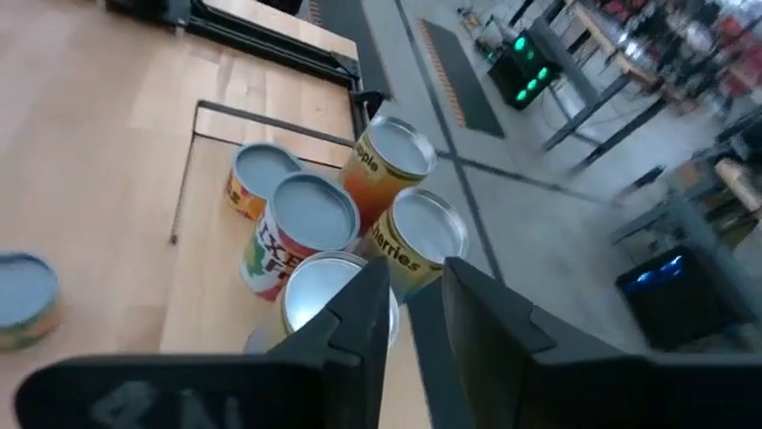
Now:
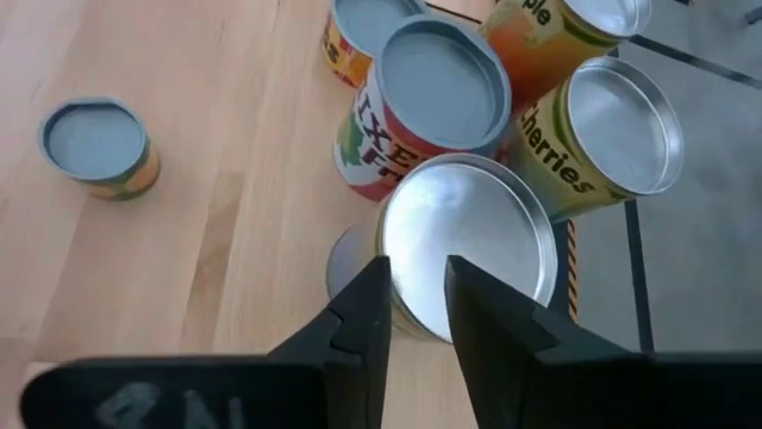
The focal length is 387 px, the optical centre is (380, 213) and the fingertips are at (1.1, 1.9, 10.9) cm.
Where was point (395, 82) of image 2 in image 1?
[284, 213]
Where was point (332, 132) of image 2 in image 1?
[238, 255]
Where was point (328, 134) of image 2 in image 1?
[235, 256]
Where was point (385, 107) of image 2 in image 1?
[278, 229]
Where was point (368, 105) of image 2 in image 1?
[266, 229]
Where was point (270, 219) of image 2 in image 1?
[193, 326]
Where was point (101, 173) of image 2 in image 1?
[8, 320]
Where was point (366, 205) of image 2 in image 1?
[268, 306]
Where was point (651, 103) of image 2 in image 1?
[445, 209]
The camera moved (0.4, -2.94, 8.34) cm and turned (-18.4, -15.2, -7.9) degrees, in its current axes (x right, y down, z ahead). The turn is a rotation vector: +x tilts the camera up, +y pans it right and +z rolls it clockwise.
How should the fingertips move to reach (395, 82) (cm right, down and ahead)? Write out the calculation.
In image 1: (284, 213)
Lens distortion: small
Corrected for the turn = (284, 213) rotated by (18.4, 15.2, 7.9) degrees = (397, 79)
Shift in y = 79 - 82 = -3 px, too small to triangulate
Depth ≈ 16.0 cm
Right of the camera = (x - centre x) · depth / focal length = (395 - 380) · 16.0 / 387 = 0.6 cm
Down from the camera = (y - centre y) · depth / focal length = (82 - 213) · 16.0 / 387 = -5.4 cm
Offset = (right, down, depth) - fingertips = (0.6, -5.4, 16.0) - (1.1, 1.9, 10.9) = (-0.5, -7.3, 5.1) cm
Between the fingers? no
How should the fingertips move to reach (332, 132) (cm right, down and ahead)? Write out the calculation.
In image 1: (238, 255)
Lens distortion: small
Corrected for the turn = (238, 255) rotated by (18.4, 15.2, 7.9) degrees = (349, 118)
Shift in x = 349 - 332 = 17 px
Pixels from centre = 349 - 380 = -31 px
Depth = (focal length · move right - pixels from centre · move ahead) / shift = (387 · 0.4 - (-31) · 8.34) / 17 = (154.8 - (-258.54)) / 17 = 413.34 / 17 = 24.3 cm
Right of the camera = (x - centre x) · depth / focal length = (332 - 380) · 24.3 / 387 = -3.0 cm
Down from the camera = (y - centre y) · depth / focal length = (132 - 213) · 24.3 / 387 = -5.1 cm
Offset = (right, down, depth) - fingertips = (-3.0, -5.1, 24.3) - (1.1, 1.9, 10.9) = (-4.1, -7.0, 13.4) cm
Between the fingers? no
